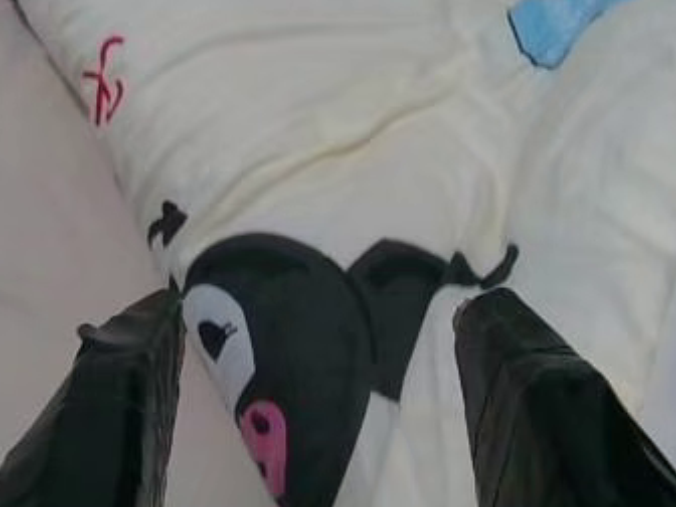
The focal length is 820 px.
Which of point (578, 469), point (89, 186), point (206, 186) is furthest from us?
point (89, 186)

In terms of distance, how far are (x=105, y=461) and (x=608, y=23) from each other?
1.098ft

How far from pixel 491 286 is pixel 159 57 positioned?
20.8 centimetres

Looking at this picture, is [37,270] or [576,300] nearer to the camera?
[576,300]

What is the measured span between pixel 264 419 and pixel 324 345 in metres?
0.04

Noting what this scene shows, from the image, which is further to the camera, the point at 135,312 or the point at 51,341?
the point at 51,341

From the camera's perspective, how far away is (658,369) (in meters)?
0.25

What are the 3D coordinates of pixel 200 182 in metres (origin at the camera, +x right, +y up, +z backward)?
(-0.062, 0.032, -0.357)

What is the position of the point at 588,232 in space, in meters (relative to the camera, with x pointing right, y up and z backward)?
(0.082, 0.007, -0.281)

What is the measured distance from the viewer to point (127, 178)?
0.39 meters

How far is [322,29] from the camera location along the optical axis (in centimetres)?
39.9

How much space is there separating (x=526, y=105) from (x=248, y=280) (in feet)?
0.47

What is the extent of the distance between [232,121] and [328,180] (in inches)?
2.25

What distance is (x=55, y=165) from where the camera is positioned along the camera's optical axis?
17.47 inches

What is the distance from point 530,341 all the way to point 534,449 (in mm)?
16

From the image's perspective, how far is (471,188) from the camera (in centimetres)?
33.8

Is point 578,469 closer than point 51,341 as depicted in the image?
Yes

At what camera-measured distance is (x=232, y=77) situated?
0.38 m

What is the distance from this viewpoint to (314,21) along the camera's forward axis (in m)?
0.40

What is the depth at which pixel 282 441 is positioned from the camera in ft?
0.99

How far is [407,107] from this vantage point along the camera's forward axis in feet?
1.22

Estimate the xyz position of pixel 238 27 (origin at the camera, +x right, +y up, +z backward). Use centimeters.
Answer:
(-5.0, 11.2, -39.8)

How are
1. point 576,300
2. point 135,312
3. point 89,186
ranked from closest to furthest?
point 135,312, point 576,300, point 89,186
